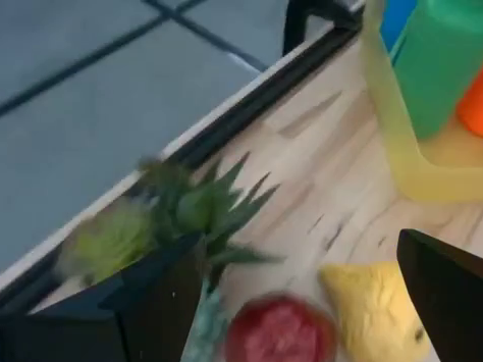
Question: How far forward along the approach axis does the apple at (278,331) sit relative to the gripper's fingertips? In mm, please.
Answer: ~50 millimeters

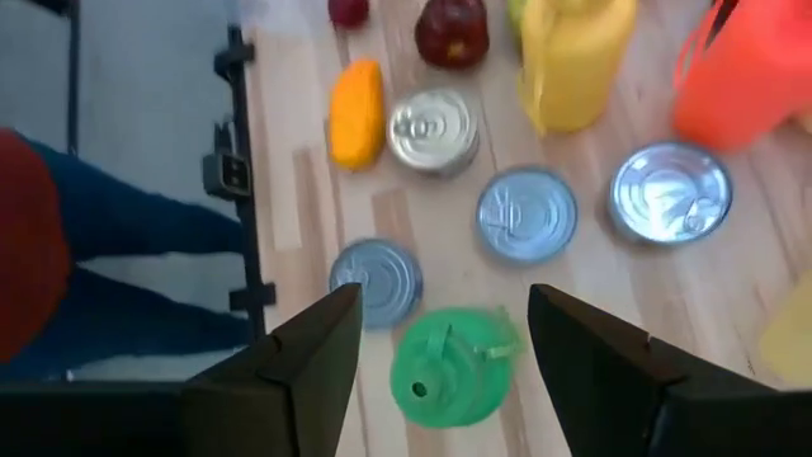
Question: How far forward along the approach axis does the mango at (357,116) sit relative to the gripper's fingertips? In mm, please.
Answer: ~329 millimeters

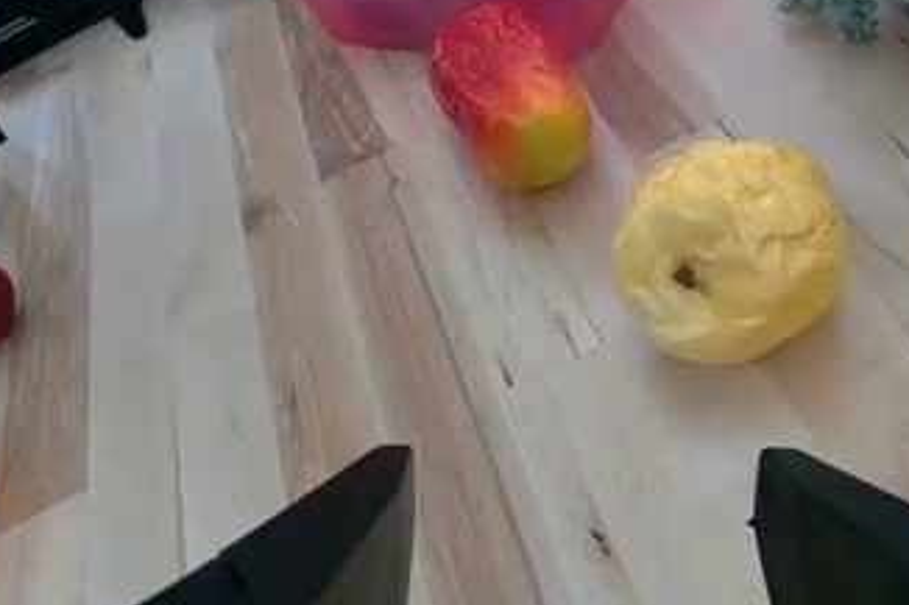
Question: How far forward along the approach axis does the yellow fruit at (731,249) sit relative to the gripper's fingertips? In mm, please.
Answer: ~160 millimeters

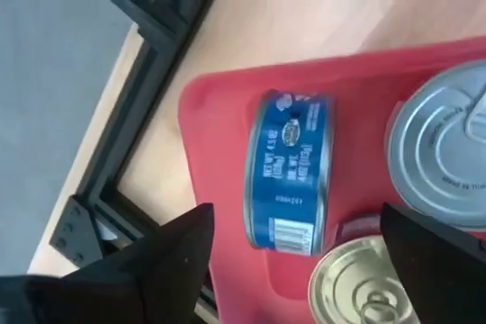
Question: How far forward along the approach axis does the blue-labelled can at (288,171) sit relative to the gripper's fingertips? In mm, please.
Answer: ~21 millimeters

